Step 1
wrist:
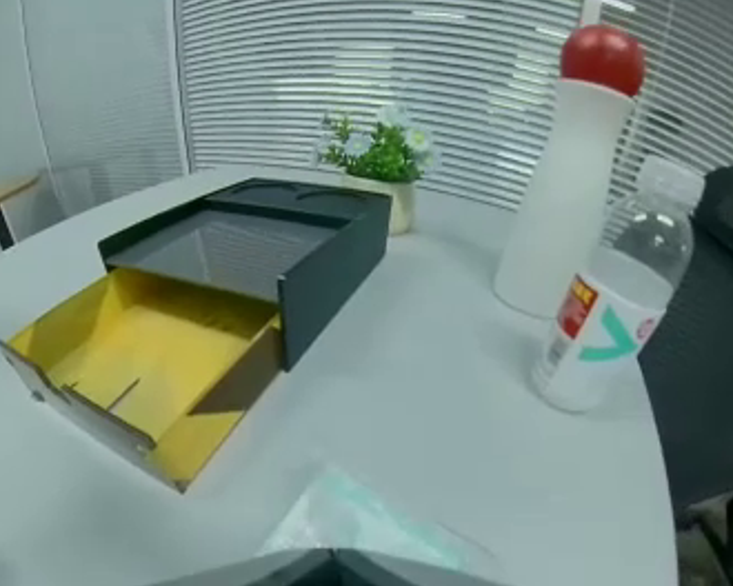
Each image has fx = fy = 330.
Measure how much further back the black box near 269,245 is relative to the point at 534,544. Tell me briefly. Roughly 15.4 cm farther from the camera.
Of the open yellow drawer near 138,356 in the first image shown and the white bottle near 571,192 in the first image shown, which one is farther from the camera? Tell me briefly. The white bottle is the farther one.
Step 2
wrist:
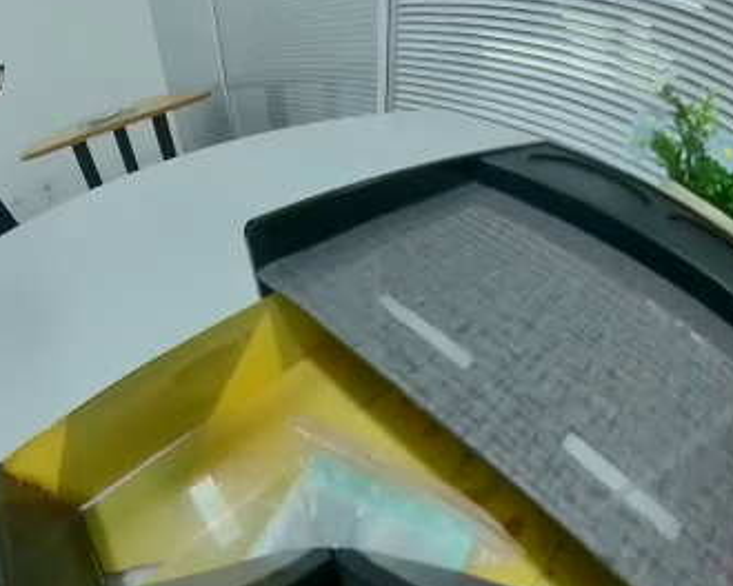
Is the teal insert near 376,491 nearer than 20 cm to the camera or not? yes
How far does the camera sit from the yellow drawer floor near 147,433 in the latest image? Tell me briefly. Depth: 11.0 cm.
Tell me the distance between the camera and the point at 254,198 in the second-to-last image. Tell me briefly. Somewhere near 39.8 cm.
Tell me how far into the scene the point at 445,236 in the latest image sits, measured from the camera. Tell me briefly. Around 14.9 cm.
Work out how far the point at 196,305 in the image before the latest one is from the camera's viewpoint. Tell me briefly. Somewhere near 31.0 cm.
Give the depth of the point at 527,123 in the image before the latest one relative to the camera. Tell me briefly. Approximately 74.7 cm.
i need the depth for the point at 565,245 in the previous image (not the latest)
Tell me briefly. Estimated at 33.5 cm.
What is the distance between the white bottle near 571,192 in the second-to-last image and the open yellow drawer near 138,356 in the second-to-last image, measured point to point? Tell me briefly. Around 42.7 cm.
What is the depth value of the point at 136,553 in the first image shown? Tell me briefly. 11.8 cm, roughly.
